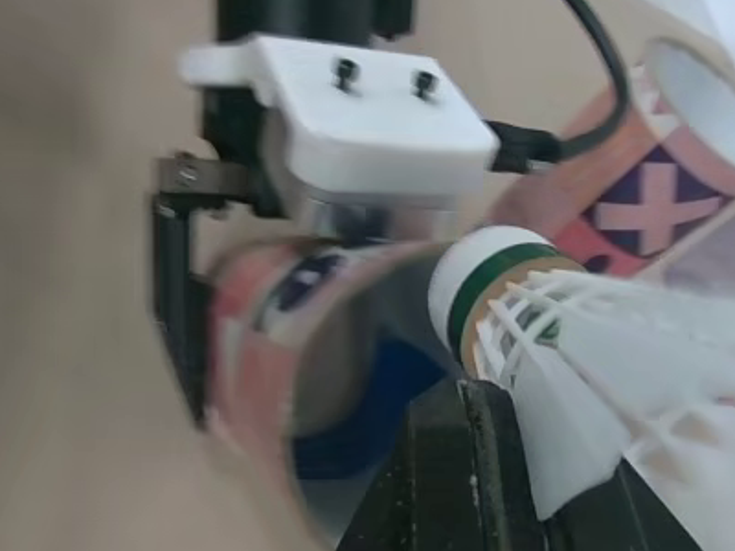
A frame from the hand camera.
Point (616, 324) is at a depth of 88 millimetres.
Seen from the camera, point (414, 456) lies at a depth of 69 millimetres.
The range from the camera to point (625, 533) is 61 millimetres.
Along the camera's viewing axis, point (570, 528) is 62 millimetres out.
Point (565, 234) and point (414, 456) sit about 232 millimetres from each other.
